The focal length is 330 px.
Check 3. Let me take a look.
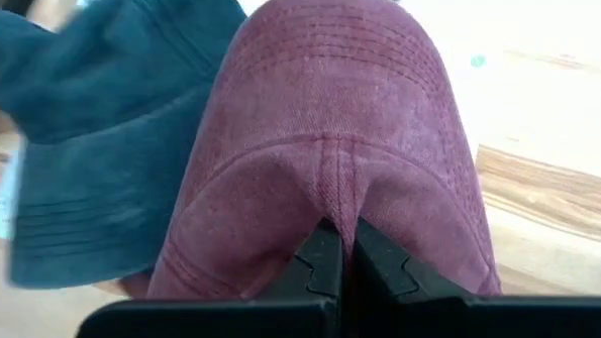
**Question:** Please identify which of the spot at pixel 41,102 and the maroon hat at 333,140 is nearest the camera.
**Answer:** the maroon hat at 333,140

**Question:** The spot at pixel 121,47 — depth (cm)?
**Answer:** 17.9 centimeters

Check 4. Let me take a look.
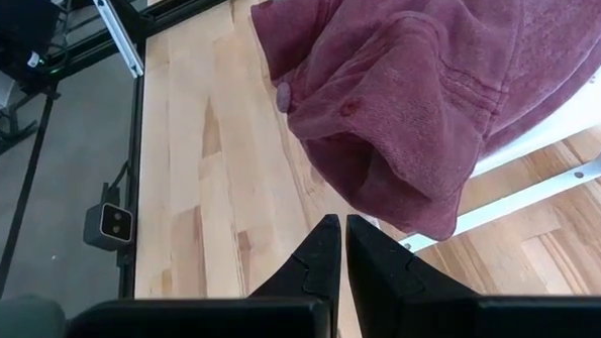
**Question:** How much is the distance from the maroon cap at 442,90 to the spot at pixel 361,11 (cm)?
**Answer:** 5.3 centimeters

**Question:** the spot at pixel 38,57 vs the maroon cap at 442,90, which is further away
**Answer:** the spot at pixel 38,57

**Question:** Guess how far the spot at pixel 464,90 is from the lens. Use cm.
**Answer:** 14.0 centimeters

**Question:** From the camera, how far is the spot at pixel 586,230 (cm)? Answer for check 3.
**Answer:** 30.4 centimeters

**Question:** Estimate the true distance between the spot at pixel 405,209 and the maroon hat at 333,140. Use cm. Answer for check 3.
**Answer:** 3.1 centimeters

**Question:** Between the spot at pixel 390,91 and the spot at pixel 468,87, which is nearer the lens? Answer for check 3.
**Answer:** the spot at pixel 390,91

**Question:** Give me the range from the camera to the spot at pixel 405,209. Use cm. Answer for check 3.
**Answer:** 10.0 centimeters

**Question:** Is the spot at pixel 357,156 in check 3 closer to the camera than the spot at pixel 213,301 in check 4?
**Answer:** nope

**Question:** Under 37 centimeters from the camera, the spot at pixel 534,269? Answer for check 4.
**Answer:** yep

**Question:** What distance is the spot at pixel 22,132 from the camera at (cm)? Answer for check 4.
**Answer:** 226.2 centimeters

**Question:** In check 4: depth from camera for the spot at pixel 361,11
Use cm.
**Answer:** 14.9 centimeters

